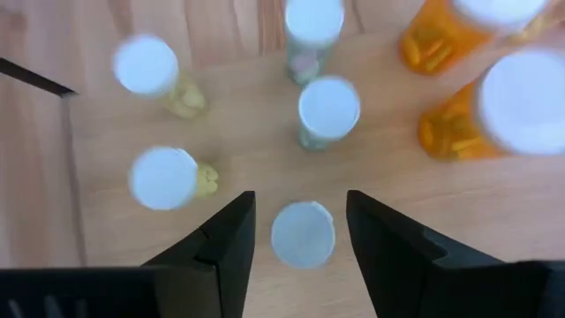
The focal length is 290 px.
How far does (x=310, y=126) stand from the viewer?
4.78 inches

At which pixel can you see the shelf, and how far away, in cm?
(221, 132), 18.4 cm

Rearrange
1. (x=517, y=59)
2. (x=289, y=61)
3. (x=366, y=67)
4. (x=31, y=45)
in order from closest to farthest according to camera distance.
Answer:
(x=517, y=59) < (x=289, y=61) < (x=366, y=67) < (x=31, y=45)

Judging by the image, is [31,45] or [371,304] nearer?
[371,304]

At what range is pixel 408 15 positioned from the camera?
9.36 inches

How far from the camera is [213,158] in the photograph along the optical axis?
18.2cm

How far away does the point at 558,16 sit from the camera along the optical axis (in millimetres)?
189

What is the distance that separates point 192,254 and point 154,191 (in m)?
0.07

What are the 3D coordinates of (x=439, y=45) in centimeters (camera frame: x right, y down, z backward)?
(8.8, -6.1, -15.7)

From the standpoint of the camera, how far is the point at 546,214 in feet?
0.57

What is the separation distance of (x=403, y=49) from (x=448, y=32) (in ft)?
0.14

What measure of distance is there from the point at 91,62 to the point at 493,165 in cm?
31.0

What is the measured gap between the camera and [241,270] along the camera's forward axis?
3.13 inches

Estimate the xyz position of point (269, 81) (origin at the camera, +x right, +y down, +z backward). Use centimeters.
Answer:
(-0.6, -4.9, -18.8)

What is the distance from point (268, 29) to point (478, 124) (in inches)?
6.96

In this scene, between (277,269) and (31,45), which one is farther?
(31,45)

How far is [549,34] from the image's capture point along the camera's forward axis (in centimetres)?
18.8

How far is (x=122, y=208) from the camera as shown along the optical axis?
18.0cm
